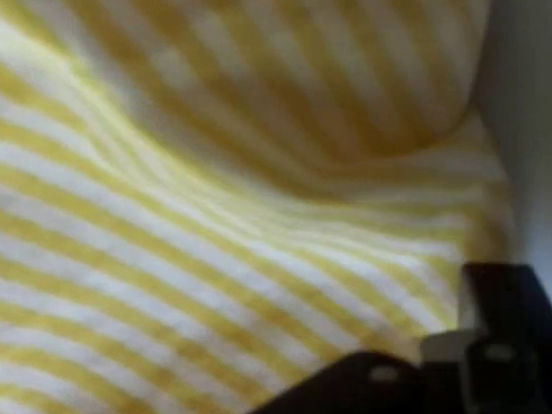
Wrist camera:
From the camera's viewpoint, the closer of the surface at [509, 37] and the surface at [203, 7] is the surface at [203, 7].
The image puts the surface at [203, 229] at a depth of 153 mm.
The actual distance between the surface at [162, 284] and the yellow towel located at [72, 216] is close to 21 mm.
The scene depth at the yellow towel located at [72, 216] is 155 mm.
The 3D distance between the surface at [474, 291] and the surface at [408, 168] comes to 26 mm.
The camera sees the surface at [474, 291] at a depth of 149 mm.
